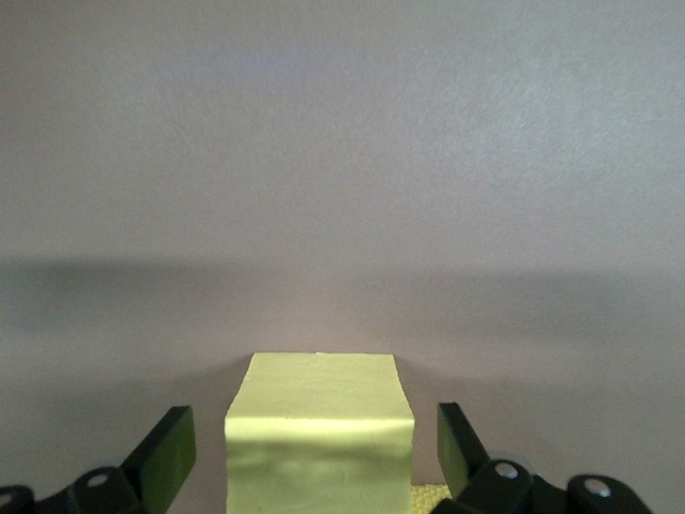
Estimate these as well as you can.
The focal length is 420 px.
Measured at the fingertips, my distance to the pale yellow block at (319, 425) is 3.0 cm.
